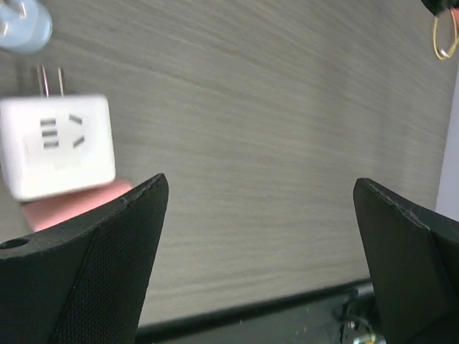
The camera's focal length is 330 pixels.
**If the gripper swept sideways toward the white plug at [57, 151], which of its sides, right or left, would the gripper reach last, as seen from the camera?
[a] left
[b] right**
a

**In standard image coordinates, where y grows downward, which of the white plug or the pink block at [44, 213] has the larger y value?
[a] the white plug
[b] the pink block**
b

**Is the white plug neither right of the centre nor in the exact middle of the photo?
[a] yes
[b] no**
a

